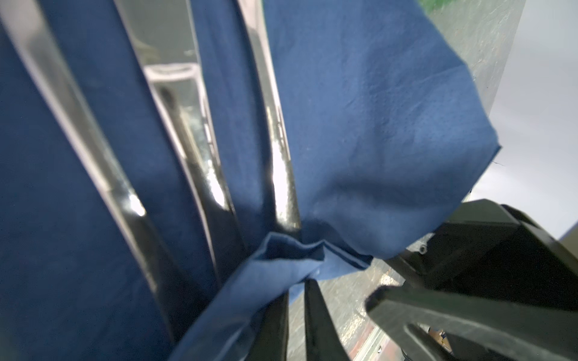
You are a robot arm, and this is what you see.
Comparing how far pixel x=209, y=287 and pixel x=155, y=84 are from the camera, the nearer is pixel x=155, y=84.
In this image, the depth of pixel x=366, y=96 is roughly 7.4 centimeters.
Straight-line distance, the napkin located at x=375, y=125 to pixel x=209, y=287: 8.2 centimeters.
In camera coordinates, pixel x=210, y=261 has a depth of 6.7 centimeters.
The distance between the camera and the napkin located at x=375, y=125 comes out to 7.9 centimeters.
